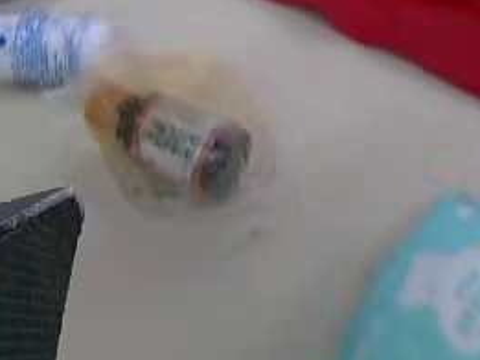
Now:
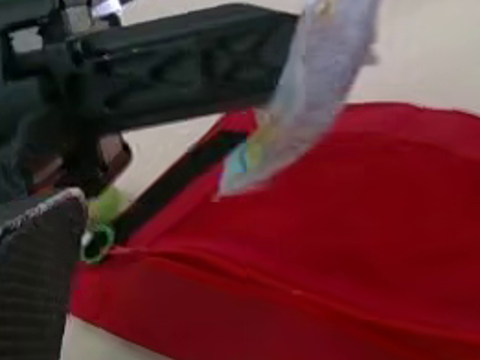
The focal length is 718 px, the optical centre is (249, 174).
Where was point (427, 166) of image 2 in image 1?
out of view
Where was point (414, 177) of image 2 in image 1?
out of view
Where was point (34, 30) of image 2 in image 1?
out of view
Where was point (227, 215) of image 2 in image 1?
out of view
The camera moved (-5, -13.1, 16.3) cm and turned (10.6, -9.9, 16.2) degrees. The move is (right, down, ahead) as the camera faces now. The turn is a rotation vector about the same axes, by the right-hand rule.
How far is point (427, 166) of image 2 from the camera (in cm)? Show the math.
Same point in image 1: out of view, so can't triangulate
Estimated depth: about 32.8 cm
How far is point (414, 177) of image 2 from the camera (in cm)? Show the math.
Same point in image 1: out of view, so can't triangulate
Estimated depth: about 32.6 cm
